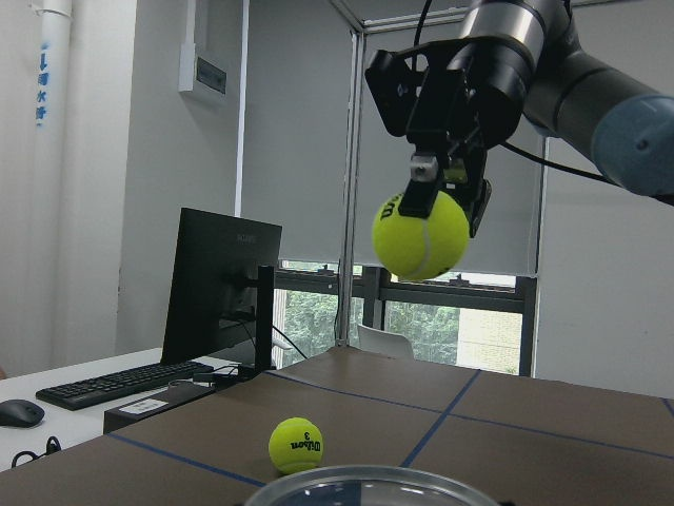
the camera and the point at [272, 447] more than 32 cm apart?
yes
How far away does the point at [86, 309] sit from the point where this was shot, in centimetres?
I'd estimate 224.4 cm.
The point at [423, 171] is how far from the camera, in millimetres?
The camera is 323 mm from the point at [423, 171].
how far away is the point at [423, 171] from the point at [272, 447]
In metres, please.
0.428 m
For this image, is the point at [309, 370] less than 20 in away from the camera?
no
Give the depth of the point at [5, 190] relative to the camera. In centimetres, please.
I'd say 233.8 cm.
